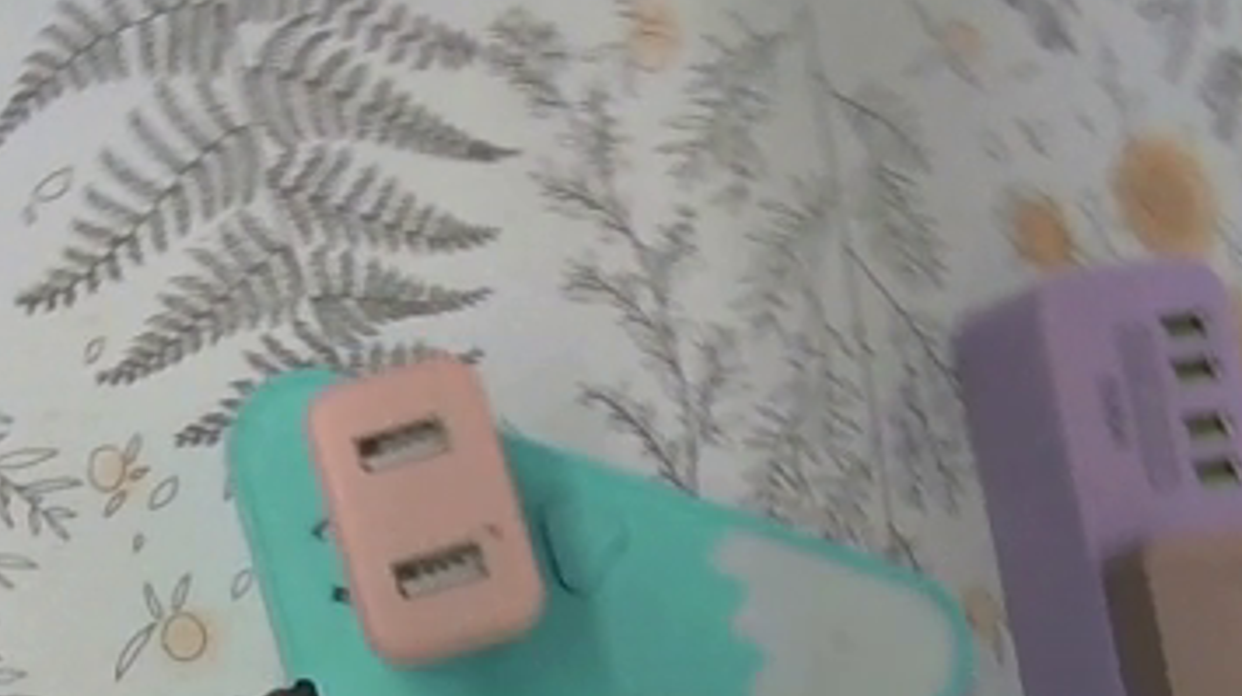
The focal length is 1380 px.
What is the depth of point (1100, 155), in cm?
32.5
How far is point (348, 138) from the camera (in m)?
0.273
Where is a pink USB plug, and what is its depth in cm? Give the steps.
Position in the image: (418, 491)
Edge pixels: (383, 372), (464, 650)
Span in the image = sqrt((464 - 383)^2 + (650 - 372)^2) = 290 px
Physical span: about 4.0 cm
Depth = focal length * physical span / span in the image = 1380 * 4.0 / 290 = 19.0 cm
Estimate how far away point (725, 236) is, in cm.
29.5
